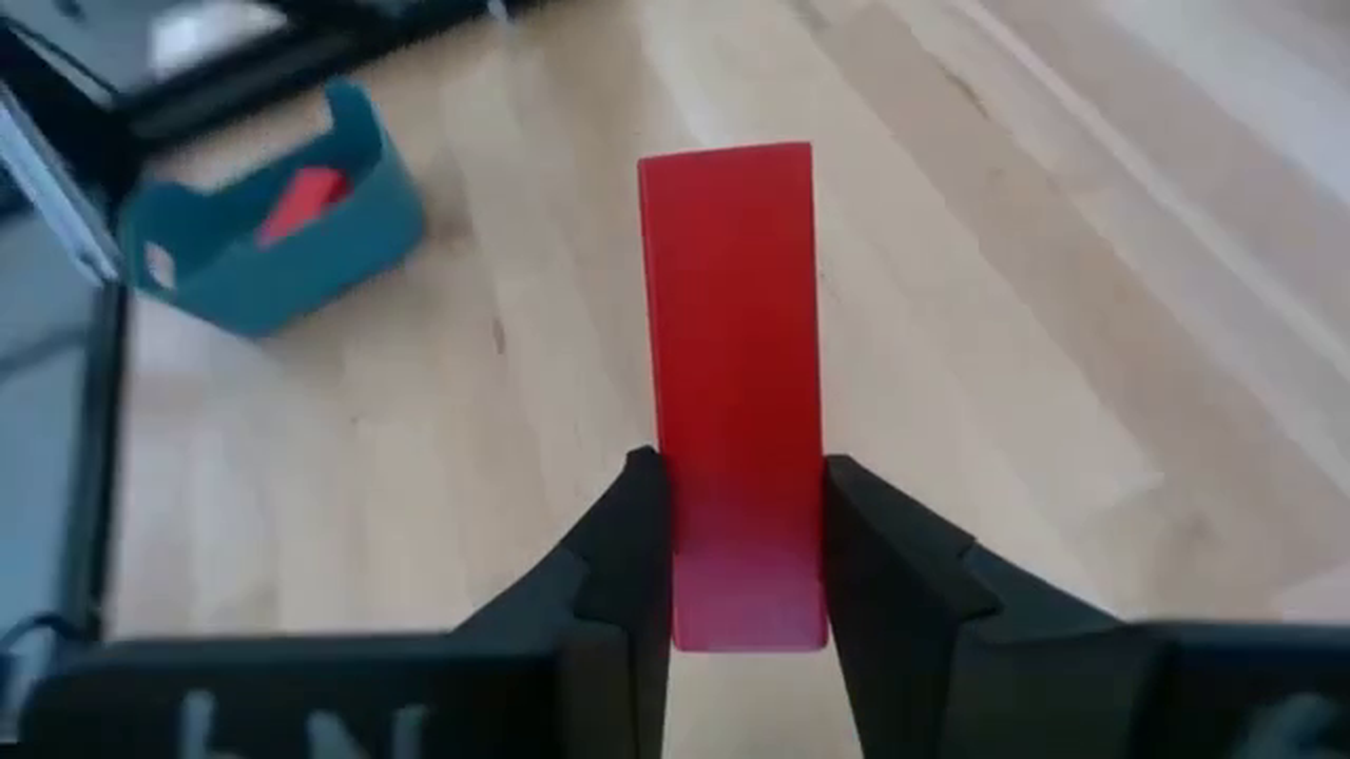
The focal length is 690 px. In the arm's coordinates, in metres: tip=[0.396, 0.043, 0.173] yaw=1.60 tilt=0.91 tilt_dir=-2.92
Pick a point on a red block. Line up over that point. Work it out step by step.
Red block: at (730, 380)
Where the gripper would land: (736, 493)
Offset right in the picture ≈ 0.003 m
Offset up in the picture ≈ 0.010 m
Picture right, in the arm's axes = (cos(yaw), sin(yaw)) = (cos(1.60), sin(1.60)) = (-0.029, 1.000)
Picture up, in the arm's axes = (-sin(yaw), cos(yaw)) = (-1.000, -0.029)
Move = offset right × picture right + offset up × picture up = 0.003 × (-0.029, 1.000) + 0.010 × (-1.000, -0.029) = (-0.010, 0.003) m
Goal = tip + move = (0.396, 0.043) + (-0.010, 0.003) = (0.386, 0.046) m
Distance to move = √((-0.010)² + 0.003²) = 0.010 m
Lined up already (within 0.02 m)? 0.010 < 0.02, so yes
